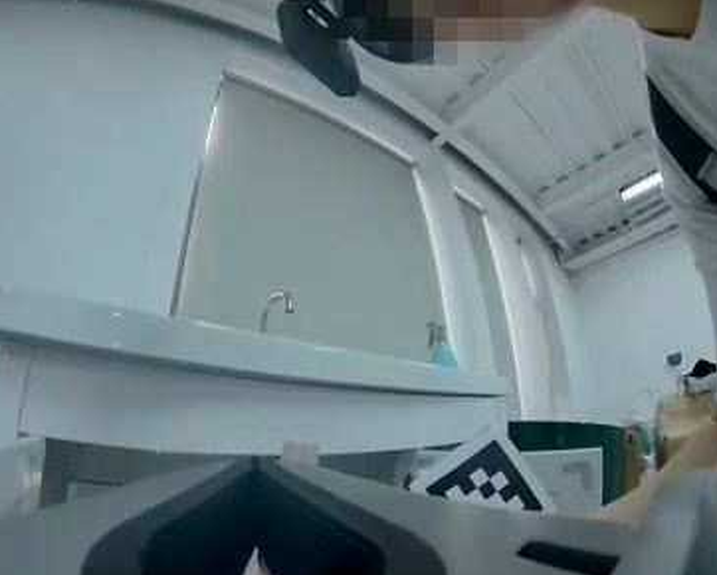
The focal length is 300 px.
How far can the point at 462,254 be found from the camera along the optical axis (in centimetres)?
198.3

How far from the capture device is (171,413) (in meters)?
0.261

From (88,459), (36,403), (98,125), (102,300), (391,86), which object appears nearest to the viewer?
(36,403)

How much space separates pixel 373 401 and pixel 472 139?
113.10 inches

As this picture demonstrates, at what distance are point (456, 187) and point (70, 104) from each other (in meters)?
2.468

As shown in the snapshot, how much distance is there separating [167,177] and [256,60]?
1185 millimetres

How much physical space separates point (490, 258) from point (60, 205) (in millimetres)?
2910

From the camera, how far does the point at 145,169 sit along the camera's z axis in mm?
772

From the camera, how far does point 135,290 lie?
64.6 cm

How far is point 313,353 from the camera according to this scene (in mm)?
390

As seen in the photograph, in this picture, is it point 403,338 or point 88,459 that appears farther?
point 403,338

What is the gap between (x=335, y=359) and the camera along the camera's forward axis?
1.355 feet

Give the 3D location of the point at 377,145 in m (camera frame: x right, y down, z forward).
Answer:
(0.163, -0.978, 2.043)

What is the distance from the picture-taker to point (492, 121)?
2.525m

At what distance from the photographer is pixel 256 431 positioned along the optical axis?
1.057 feet

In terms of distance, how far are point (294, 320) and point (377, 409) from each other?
0.737 metres

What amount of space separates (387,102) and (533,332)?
7.559ft

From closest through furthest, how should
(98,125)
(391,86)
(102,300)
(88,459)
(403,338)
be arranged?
(88,459) → (102,300) → (98,125) → (403,338) → (391,86)

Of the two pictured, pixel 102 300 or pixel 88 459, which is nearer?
pixel 88 459

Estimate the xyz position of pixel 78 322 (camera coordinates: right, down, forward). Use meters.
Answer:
(-0.261, 0.029, 0.199)

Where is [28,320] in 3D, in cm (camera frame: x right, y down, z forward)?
(-30.0, 2.5, 16.6)

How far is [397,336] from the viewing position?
151.6 cm

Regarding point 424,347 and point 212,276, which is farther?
point 424,347
